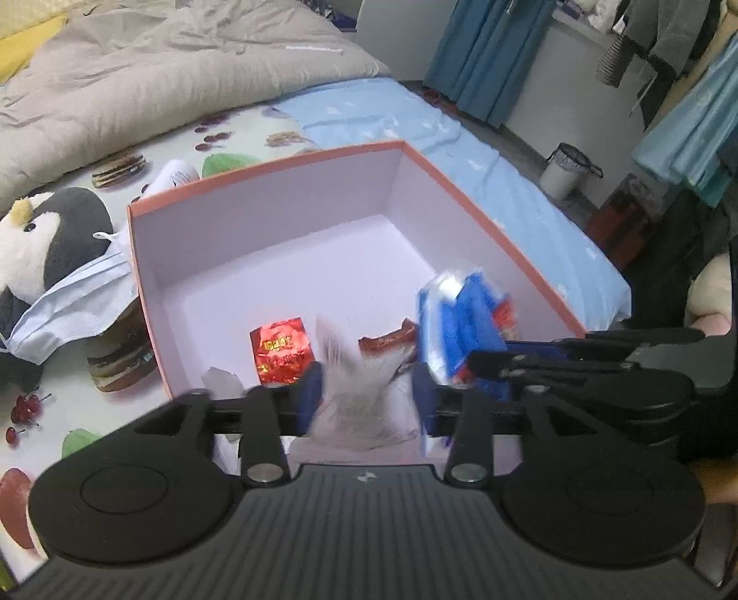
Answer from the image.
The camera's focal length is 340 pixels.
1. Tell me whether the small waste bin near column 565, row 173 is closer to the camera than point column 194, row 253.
nope
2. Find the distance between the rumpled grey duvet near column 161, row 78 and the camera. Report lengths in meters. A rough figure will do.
0.41 meters or so.
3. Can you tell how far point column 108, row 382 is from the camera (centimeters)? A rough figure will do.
26 centimeters from the camera.
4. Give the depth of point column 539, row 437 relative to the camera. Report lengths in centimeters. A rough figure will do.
Roughly 7 centimeters from the viewpoint.
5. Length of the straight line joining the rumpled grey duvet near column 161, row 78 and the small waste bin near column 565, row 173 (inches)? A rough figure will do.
Estimated: 75 inches.
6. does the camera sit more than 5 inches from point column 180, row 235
yep
